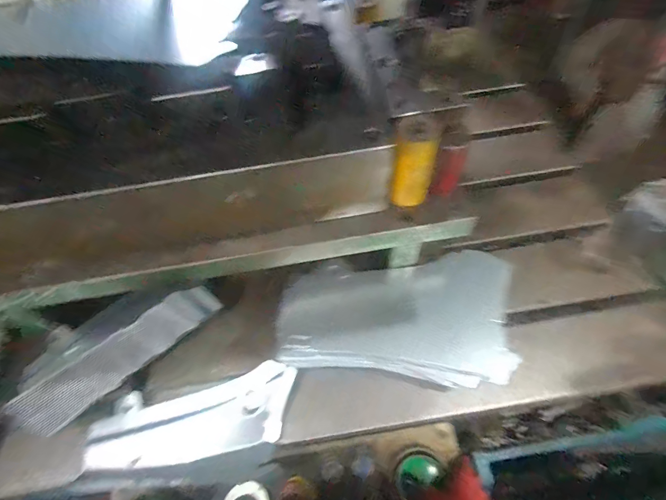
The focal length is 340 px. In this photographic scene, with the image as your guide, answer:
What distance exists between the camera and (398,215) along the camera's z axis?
48.2 centimetres

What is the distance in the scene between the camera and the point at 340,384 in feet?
1.846

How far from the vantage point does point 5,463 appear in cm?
52.7

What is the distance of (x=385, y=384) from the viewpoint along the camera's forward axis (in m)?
0.568

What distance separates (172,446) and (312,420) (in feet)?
0.680

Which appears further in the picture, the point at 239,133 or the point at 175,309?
the point at 175,309

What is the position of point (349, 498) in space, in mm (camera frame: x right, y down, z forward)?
(25, 378, 524)

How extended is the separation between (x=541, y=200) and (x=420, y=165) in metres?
0.414

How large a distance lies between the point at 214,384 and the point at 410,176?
433 millimetres

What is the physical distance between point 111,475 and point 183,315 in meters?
0.229

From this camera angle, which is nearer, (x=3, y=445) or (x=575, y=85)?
(x=3, y=445)

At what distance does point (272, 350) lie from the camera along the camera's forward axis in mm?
563

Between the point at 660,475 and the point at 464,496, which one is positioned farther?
the point at 660,475

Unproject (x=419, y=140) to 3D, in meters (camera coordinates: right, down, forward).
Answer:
(0.101, -0.126, 0.397)

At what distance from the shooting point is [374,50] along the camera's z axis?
0.501 meters

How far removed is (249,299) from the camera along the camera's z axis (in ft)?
1.856

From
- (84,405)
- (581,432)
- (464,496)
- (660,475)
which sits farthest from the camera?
(660,475)

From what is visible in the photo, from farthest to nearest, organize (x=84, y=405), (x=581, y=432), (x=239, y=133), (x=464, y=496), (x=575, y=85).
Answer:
(x=575, y=85) > (x=581, y=432) > (x=84, y=405) > (x=464, y=496) > (x=239, y=133)

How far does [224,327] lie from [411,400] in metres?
0.328

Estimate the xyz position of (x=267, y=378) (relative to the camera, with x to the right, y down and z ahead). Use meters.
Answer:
(-0.100, 0.197, 0.528)

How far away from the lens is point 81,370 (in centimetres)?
48.0

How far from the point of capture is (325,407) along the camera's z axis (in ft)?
1.805

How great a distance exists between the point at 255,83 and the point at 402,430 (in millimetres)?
546
